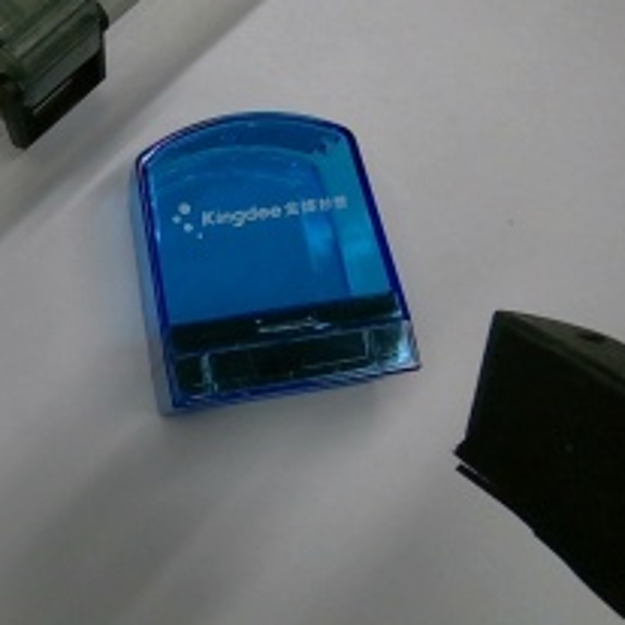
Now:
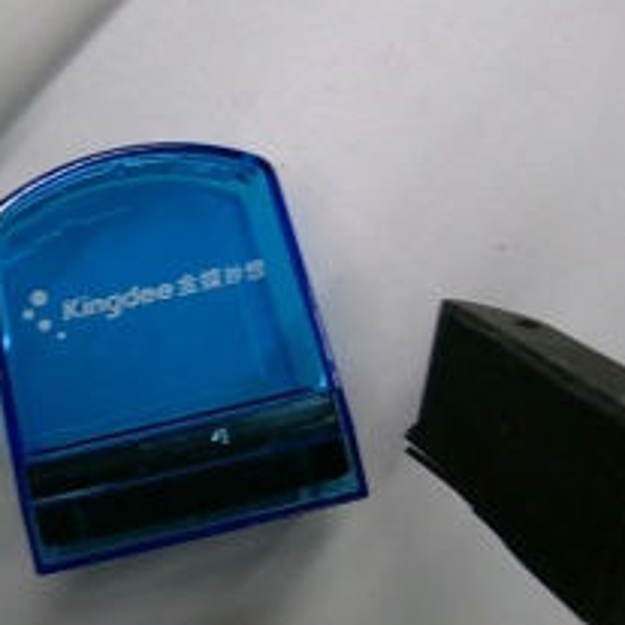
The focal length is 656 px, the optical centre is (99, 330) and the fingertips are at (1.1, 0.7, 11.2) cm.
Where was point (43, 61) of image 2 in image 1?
[175, 61]
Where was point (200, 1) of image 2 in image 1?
[292, 29]
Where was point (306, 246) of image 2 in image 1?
[375, 191]
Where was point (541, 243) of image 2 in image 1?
[540, 221]
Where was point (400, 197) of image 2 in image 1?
[435, 178]
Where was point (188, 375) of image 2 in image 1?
[290, 273]
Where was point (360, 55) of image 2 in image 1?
[407, 77]
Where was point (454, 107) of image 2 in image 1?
[475, 119]
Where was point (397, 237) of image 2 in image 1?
[432, 206]
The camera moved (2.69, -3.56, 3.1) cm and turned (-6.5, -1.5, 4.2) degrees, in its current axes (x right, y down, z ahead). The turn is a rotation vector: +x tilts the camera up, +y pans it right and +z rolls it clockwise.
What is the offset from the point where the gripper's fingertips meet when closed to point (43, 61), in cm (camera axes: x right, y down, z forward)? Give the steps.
In image 1: (175, 61)
Lens distortion: small
Without the rotation = (175, 61) rotated by (6.5, 1.5, -4.2) degrees = (173, -37)
Parallax in x = 173 - 43 = 130 px
Pixels from centre = 173 - 99 = 74 px
Depth = (focal length * move right - pixels from centre * move ahead) / parallax = (656 * 2.69 - 74 * 3.1) / 130 = (1764.64 - 229.4) / 130 = 1535.24 / 130 = 11.8 cm
Right of the camera = (x - centre x) * depth / focal length = (43 - 99) * 11.8 / 656 = -1.0 cm
Down from the camera = (y - centre y) * depth / focal length = (61 - 330) * 11.8 / 656 = -4.8 cm
From the fingertips = (right, down, depth) - fingertips = (-1.0, -4.8, 11.8) - (1.1, 0.7, 11.2) = (-2.1, -5.5, 0.6) cm
Would closing now pinch that exact spot? no
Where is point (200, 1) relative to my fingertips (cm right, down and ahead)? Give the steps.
In image 1: (292, 29)
Lens distortion: small
Without the rotation = (292, 29) rotated by (6.5, 1.5, -4.2) degrees = (297, -85)
Parallax in x = 297 - 200 = 97 px
Pixels from centre = 297 - 99 = 198 px
Depth = (focal length * move right - pixels from centre * move ahead) / parallax = (656 * 2.69 - 198 * 3.1) / 97 = (1764.64 - 613.8) / 97 = 1150.84 / 97 = 11.9 cm
Right of the camera = (x - centre x) * depth / focal length = (200 - 99) * 11.9 / 656 = 1.8 cm
Down from the camera = (y - centre y) * depth / focal length = (1 - 330) * 11.9 / 656 = -6.0 cm
From the fingertips = (right, down, depth) - fingertips = (1.8, -6.0, 11.9) - (1.1, 0.7, 11.2) = (0.7, -6.7, 0.7) cm
Would closing now pinch that exact spot? no
